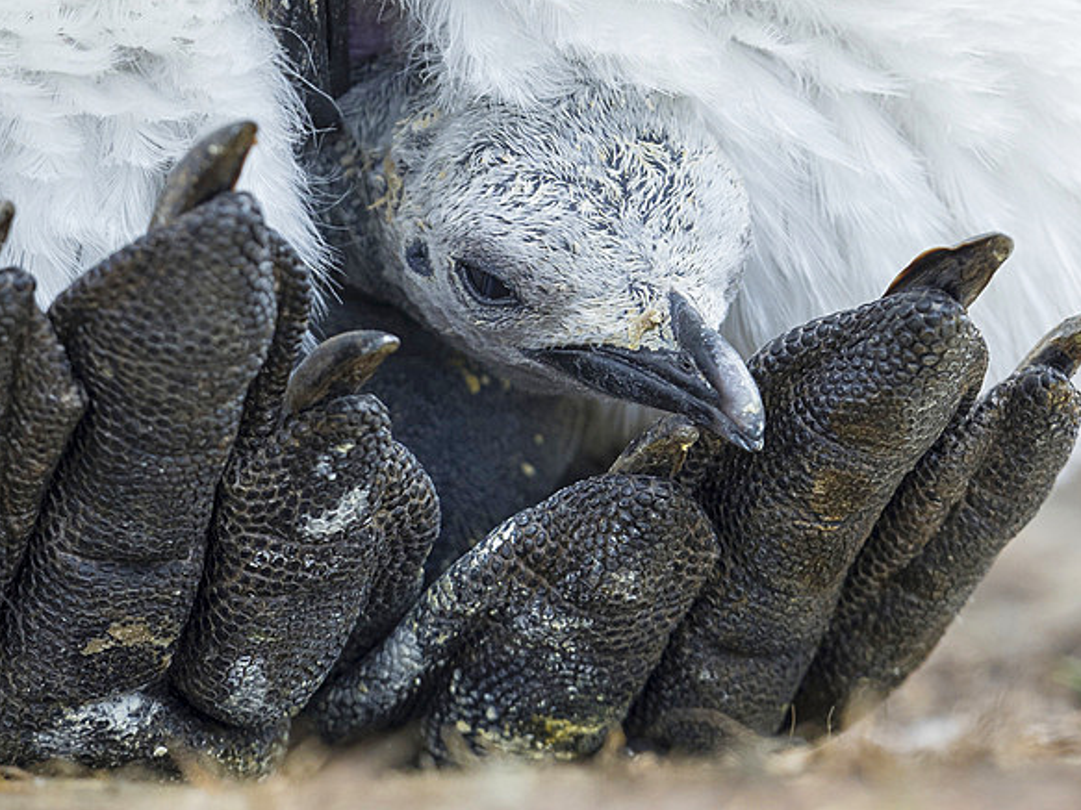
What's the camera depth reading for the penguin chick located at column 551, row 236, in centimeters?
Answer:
52.4 centimeters.
